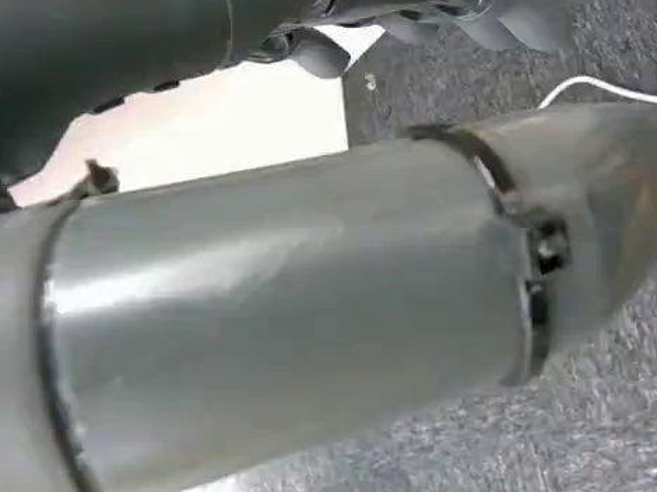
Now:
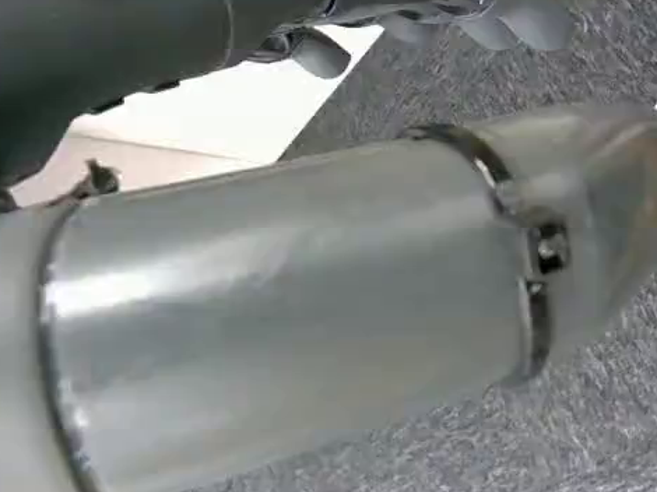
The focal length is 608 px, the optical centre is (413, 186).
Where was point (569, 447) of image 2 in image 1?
[588, 398]
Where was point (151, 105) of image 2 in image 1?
hidden
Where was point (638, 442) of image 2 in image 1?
out of view
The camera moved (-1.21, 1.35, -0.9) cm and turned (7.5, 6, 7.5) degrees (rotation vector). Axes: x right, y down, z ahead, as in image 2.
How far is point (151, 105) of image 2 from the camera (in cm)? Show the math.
In image 1: hidden, so can't triangulate
Estimated depth: about 105.7 cm
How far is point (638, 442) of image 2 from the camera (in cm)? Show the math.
In image 1: out of view, so can't triangulate
Estimated depth: about 64.5 cm
